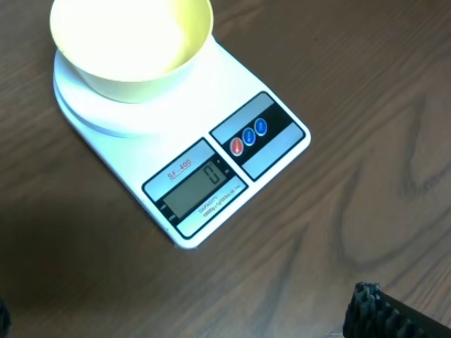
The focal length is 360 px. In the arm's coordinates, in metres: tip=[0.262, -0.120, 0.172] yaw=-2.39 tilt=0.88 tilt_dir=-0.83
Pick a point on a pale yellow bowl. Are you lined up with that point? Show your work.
Pale yellow bowl: at (130, 29)
Going straight down, the gripper lands at: (171, 333)
Offset right in the image ≈ -0.040 m
Offset up in the image ≈ 0.232 m
Image right, in the arm's axes = (cos(yaw), sin(yaw)) = (cos(-2.39), sin(-2.39)) = (-0.731, -0.683)
Image up, in the arm's axes = (-sin(yaw), cos(yaw)) = (0.683, -0.731)
Move = offset right × image right + offset up × image up = -0.040 × (-0.731, -0.683) + 0.232 × (0.683, -0.731) = (0.188, -0.142) m
New position = tip + move = (0.262, -0.120) + (0.188, -0.142) = (0.450, -0.262) m
Distance to move = √(0.188² + (-0.142)²) = 0.236 m
Lined up (within 0.02 m)? 0.236 ≥ 0.02, so no
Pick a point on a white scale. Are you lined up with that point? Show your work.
White scale: at (194, 146)
Going straight down, the gripper lands at: (171, 333)
Offset right in the image ≈ 0.015 m
Offset up in the image ≈ 0.139 m
Image right, in the arm's axes = (cos(yaw), sin(yaw)) = (cos(-2.39), sin(-2.39)) = (-0.731, -0.683)
Image up, in the arm's axes = (-sin(yaw), cos(yaw)) = (0.683, -0.731)
Move = offset right × image right + offset up × image up = 0.015 × (-0.731, -0.683) + 0.139 × (0.683, -0.731) = (0.084, -0.112) m
New position = tip + move = (0.262, -0.120) + (0.084, -0.112) = (0.346, -0.232) m
Distance to move = √(0.084² + (-0.112)²) = 0.140 m
Lined up (within 0.02 m)? 0.140 ≥ 0.02, so no
